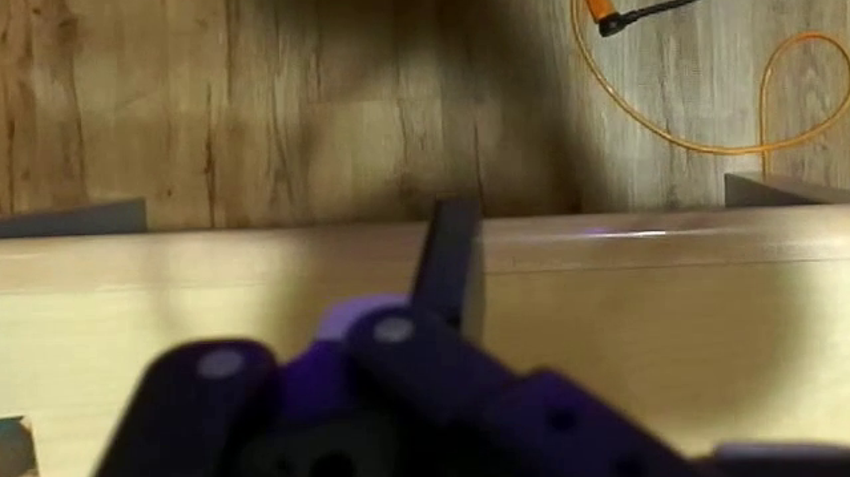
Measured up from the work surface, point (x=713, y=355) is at zero centimetres.
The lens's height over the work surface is forty-nine centimetres.
